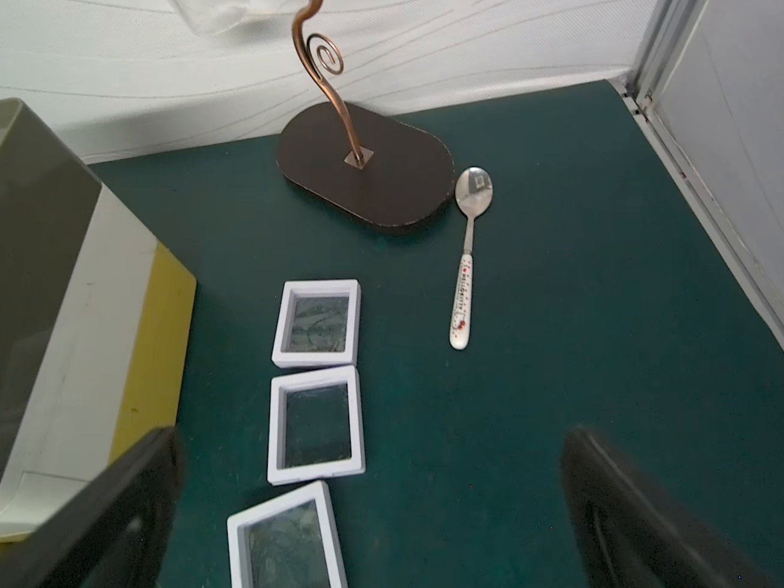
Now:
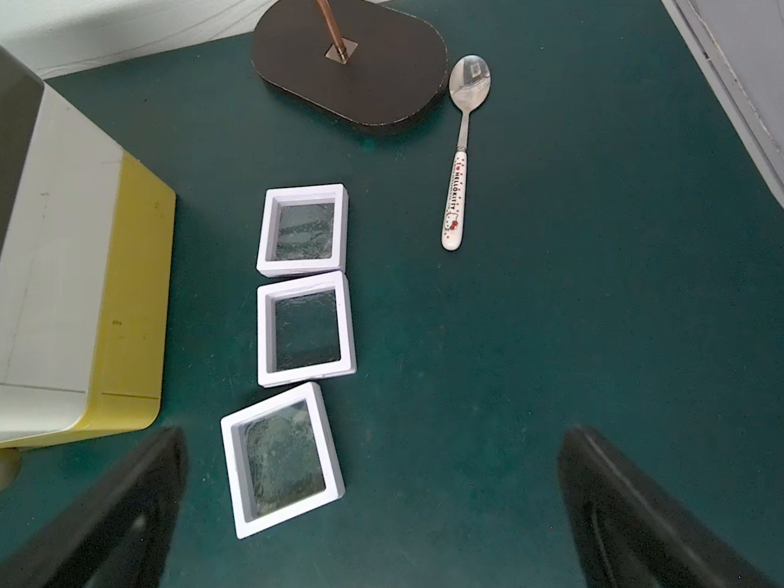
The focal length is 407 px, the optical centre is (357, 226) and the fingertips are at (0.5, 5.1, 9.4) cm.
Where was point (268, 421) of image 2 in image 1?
[274, 523]
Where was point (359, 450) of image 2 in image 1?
[366, 558]
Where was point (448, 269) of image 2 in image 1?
[456, 368]
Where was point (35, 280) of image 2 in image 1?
[72, 367]
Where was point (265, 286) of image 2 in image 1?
[278, 378]
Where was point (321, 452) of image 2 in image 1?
[329, 559]
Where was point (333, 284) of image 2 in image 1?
[345, 378]
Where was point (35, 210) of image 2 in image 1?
[80, 299]
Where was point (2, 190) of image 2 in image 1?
[58, 281]
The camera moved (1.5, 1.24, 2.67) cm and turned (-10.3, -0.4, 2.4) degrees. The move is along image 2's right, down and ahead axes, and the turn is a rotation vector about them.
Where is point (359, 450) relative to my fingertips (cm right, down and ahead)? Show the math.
In image 1: (366, 558)
Lens distortion: small
With the camera's turn undone = (366, 558) rotated by (10.3, 0.4, -2.4) degrees = (379, 450)
Parallax in x = 379 - 359 = 20 px
Pixels from centre = 379 - 357 = 22 px
Depth = (focal length * move right - pixels from centre * move ahead) / parallax = (407 * 1.5 - 22 * 2.67) / 20 = (610.5 - 58.74) / 20 = 551.76 / 20 = 27.6 cm
Right of the camera: about 0.1 cm
Down from the camera: about 14.2 cm
Offset = (right, down, depth) - fingertips = (0.1, 14.2, 27.6) - (0.5, 5.1, 9.4) = (-0.4, 9.1, 18.2) cm
Is that point where the fingertips would close? no
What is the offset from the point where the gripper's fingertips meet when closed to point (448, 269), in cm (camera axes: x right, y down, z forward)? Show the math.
In image 1: (456, 368)
Lens distortion: small, but non-square pixels can throw off triangulation
Estimated depth: about 32.6 cm
Right of the camera: about 7.3 cm
Down from the camera: about 3.2 cm
Offset = (right, down, depth) - fingertips = (7.3, 3.2, 32.6) - (0.5, 5.1, 9.4) = (6.8, -1.9, 23.2) cm
Is that point where the fingertips would close? no
